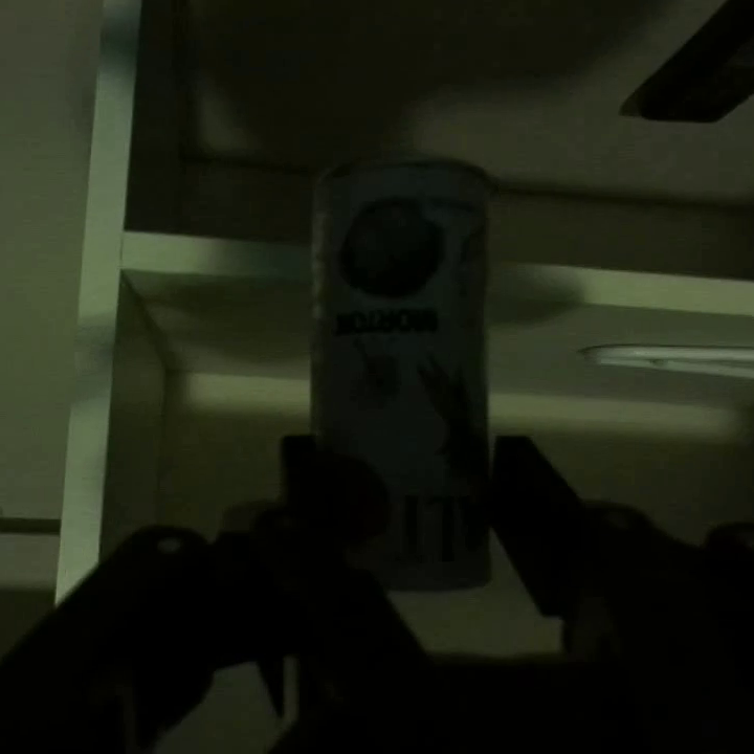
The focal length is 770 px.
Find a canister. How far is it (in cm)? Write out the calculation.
Position in the image: (401, 376)
Opposite edges: (400, 162), (400, 589)
Size in the image = 589 - 162 = 427 px
Physical size: about 8.7 cm
Distance from the camera = focal length * physical size / size in the image = 770 * 8.7 / 427 = 15.7 cm
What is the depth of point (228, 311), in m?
0.333
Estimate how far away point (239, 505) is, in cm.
62.0
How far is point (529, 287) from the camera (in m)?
0.270
